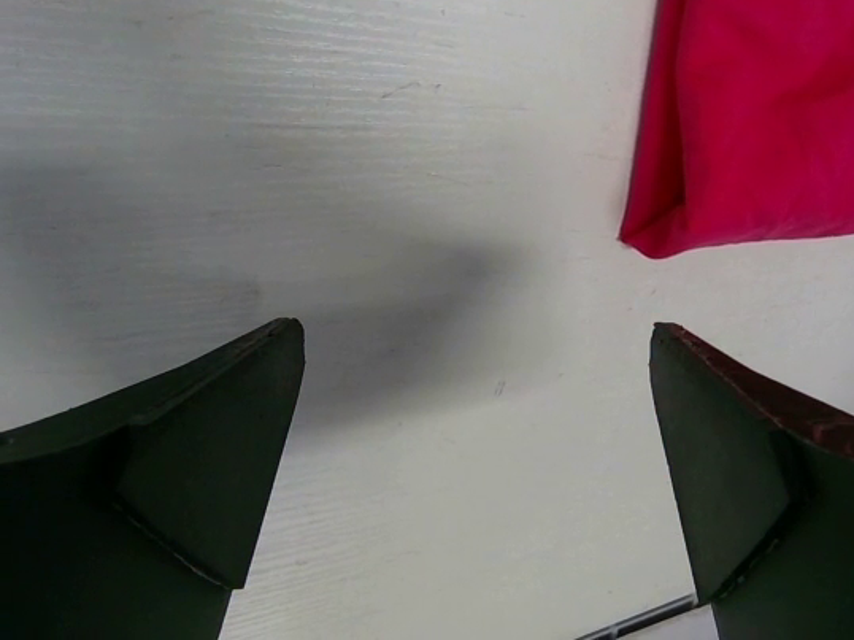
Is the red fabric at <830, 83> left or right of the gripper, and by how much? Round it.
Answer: right 12 centimeters
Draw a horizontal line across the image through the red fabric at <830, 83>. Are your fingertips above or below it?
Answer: below
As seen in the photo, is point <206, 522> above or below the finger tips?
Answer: below
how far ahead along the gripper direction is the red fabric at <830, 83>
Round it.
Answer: 10 centimeters
